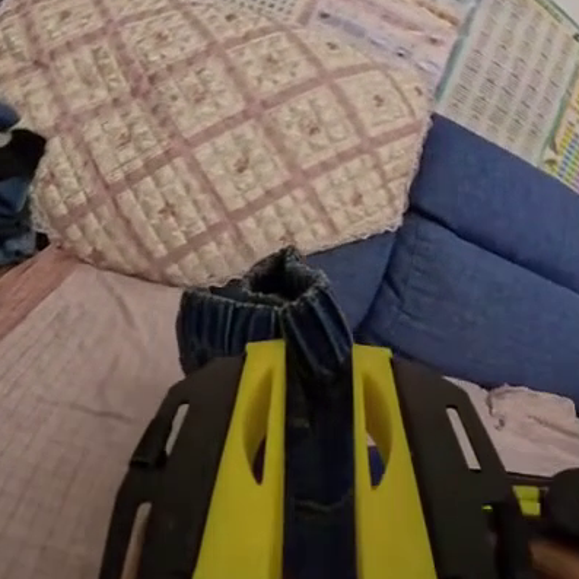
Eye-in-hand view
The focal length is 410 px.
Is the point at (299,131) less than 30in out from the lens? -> No
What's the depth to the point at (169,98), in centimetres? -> 106.1cm
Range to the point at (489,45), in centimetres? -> 168.4cm
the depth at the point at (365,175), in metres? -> 1.173m
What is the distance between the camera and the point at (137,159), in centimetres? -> 103.4cm
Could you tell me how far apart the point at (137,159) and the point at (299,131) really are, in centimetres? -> 44.6cm
